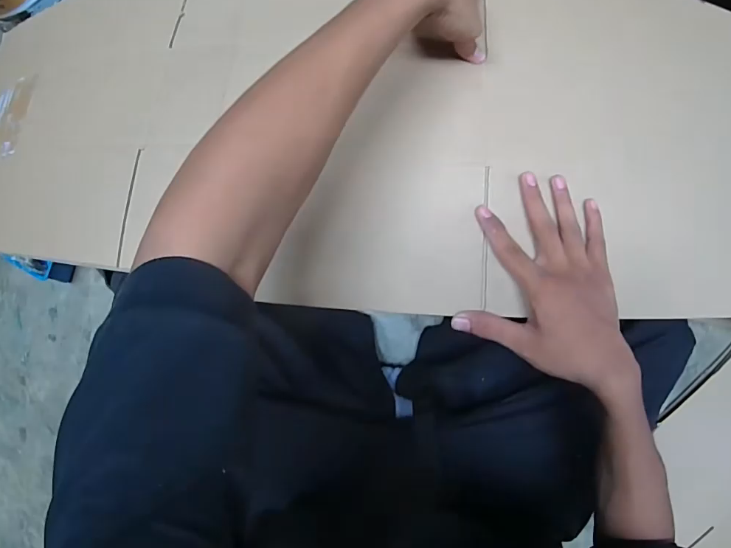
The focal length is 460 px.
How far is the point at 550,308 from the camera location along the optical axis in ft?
1.083

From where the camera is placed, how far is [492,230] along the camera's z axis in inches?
14.40

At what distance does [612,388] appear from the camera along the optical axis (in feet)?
0.999

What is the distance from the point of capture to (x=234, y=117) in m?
0.233

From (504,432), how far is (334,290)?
0.238 meters

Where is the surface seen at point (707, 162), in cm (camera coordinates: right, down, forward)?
(35.9, -11.3, 36.9)

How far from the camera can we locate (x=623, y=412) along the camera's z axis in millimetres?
306

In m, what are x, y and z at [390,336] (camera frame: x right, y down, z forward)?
(0.035, 0.089, 0.640)

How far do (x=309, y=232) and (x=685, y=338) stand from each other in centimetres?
45.9

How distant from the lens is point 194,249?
20.9cm

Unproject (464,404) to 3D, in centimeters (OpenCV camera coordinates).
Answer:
(10.4, 14.2, 46.8)

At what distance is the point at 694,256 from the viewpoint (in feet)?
1.316

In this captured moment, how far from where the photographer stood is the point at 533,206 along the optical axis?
1.197 ft

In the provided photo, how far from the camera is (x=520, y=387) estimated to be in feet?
1.499
